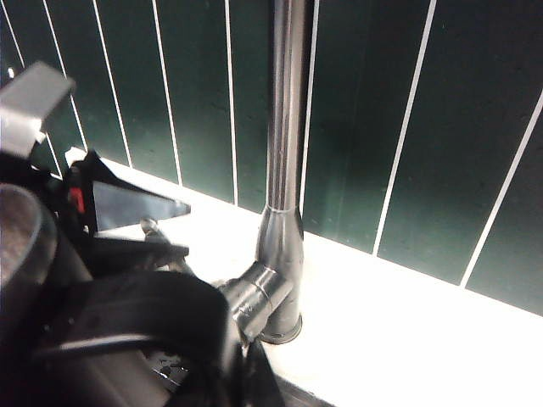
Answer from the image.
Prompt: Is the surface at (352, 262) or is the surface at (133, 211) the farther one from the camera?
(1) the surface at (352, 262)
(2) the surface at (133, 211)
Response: 1

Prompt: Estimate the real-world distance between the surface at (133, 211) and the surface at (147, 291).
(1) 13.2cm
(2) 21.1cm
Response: 2

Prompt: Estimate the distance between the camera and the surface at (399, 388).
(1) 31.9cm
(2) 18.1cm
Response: 1

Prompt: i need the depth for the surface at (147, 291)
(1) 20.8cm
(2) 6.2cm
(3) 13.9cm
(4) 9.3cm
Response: 4

